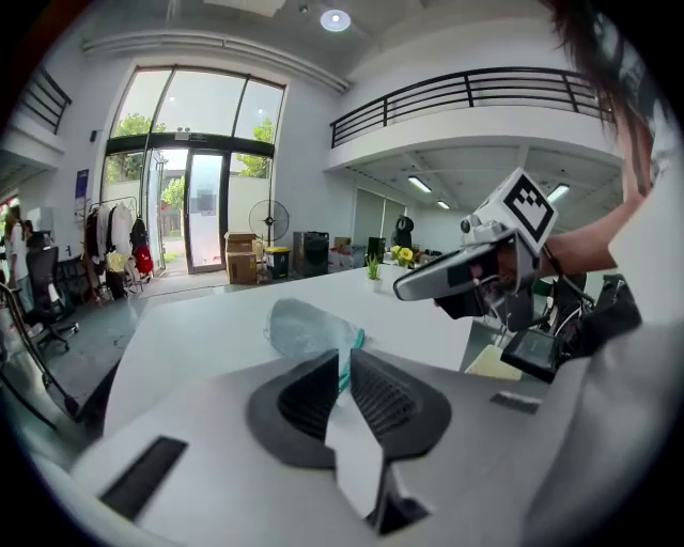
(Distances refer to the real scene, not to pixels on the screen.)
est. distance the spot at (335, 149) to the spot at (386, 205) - 2.69 m
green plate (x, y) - Not in view
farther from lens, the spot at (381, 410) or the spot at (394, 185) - The spot at (394, 185)
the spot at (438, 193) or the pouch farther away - The spot at (438, 193)
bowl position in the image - Bowl not found
